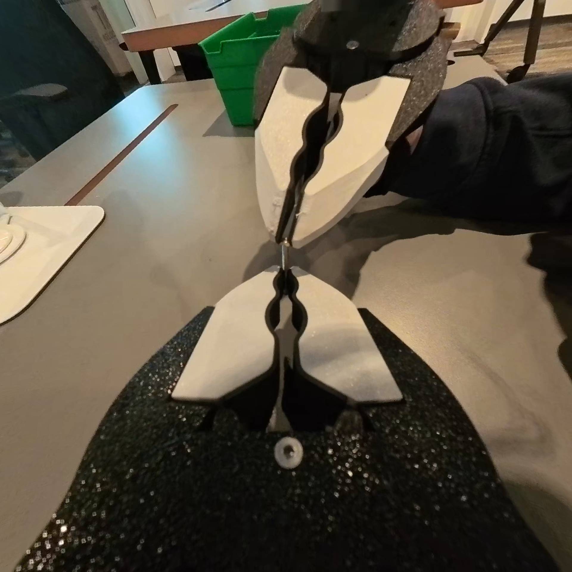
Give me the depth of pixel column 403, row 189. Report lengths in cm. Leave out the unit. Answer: 21.0
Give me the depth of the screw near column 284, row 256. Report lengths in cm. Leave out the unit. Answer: 12.9
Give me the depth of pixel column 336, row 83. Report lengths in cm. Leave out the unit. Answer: 13.4
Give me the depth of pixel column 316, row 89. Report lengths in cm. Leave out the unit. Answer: 11.9
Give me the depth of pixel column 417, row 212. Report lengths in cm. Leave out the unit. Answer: 23.4
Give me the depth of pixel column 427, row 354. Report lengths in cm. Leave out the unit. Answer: 15.7
